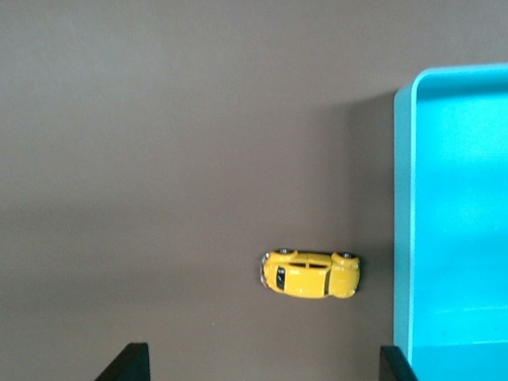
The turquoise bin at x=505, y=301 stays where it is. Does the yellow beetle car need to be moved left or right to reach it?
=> right
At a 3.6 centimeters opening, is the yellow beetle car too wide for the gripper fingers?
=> Yep
